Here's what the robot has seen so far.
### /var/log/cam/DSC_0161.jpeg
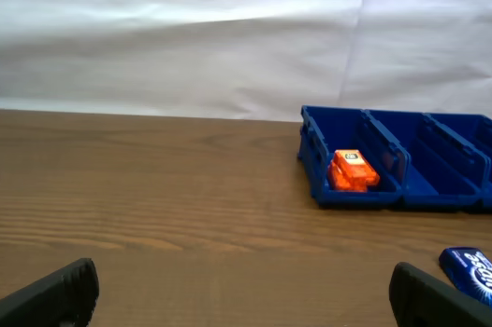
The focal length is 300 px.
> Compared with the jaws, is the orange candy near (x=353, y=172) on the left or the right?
With respect to the fingers, the orange candy near (x=353, y=172) is located on the right.
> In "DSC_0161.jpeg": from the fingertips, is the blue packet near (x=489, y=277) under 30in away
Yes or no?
yes
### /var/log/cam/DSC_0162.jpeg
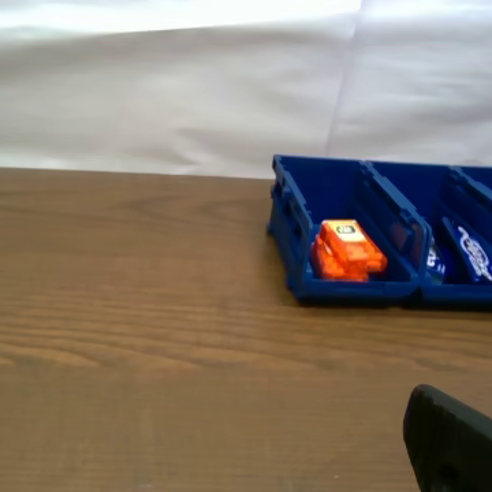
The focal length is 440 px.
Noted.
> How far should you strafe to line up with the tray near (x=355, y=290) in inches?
To be in line with the tray near (x=355, y=290), the fingertips should slide 5.0in right.
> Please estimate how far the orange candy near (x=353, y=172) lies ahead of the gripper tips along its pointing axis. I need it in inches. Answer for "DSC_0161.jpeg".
The approach-axis offset between the TCP and the orange candy near (x=353, y=172) is 10.9in.
